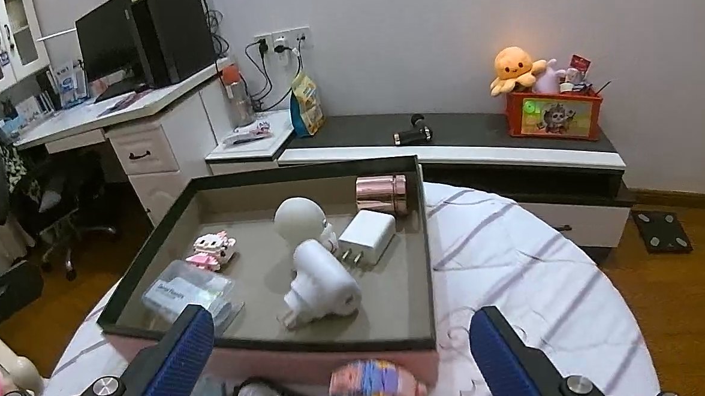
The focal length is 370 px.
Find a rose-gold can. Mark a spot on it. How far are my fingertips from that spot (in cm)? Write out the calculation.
Where the fingertips would meet: pixel (342, 314), depth: about 12.9 cm
Rose-gold can: pixel (382, 195), depth: about 37.1 cm
Ahead = object depth - fingertip depth = 37.1 - 12.9 = 24.2 cm
Right of the fingertips: about 4.2 cm
Down from the fingertips: about -5.4 cm
Distance = sqrt(ahead^2 + right^2 + down^2) = sqrt(24.2^2 + 4.2^2 + (-5.4)^2) = 25.1 cm
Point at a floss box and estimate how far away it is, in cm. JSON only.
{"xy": [187, 294], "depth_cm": 30.5}
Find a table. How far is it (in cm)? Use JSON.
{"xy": [526, 299], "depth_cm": 27.4}
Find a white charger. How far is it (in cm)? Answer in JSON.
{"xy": [367, 234], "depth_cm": 34.3}
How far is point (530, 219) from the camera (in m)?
0.349
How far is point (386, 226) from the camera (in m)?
0.349
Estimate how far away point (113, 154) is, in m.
1.992
